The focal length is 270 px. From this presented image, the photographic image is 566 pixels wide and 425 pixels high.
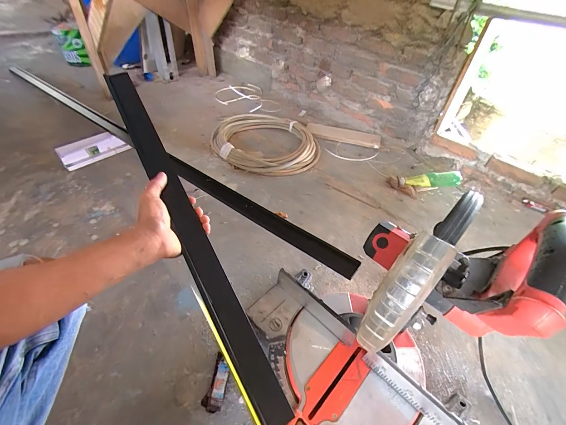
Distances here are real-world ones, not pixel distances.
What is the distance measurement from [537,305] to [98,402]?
68.9cm

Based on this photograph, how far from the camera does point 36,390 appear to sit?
13.65 inches

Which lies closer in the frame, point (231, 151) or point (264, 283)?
point (264, 283)

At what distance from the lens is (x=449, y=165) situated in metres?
1.149

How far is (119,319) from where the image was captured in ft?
2.040

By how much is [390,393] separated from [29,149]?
1.453 m

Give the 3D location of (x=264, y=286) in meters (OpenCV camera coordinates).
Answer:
(-0.049, 0.195, 0.715)

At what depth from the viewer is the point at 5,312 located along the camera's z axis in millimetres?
282

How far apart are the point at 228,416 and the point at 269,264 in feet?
1.173

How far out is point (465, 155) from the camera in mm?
1105

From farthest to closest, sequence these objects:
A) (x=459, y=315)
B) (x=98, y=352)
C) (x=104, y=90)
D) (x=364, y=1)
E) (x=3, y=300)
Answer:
(x=104, y=90) → (x=364, y=1) → (x=98, y=352) → (x=459, y=315) → (x=3, y=300)

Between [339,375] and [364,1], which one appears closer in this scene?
[339,375]

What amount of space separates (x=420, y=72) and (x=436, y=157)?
35.2 centimetres

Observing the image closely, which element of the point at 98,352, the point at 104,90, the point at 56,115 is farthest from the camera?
the point at 104,90

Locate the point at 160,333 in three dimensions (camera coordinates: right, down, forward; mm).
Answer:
(-275, 272, 608)

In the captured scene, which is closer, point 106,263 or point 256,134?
point 106,263

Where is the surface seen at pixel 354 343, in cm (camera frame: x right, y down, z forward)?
(14.5, 26.6, 54.8)

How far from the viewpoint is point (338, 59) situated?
48.29 inches

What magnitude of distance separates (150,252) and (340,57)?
47.77 inches

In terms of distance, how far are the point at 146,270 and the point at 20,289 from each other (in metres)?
0.436

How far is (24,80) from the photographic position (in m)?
1.474

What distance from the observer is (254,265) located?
75.9 cm

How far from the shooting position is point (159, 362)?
56.6 cm
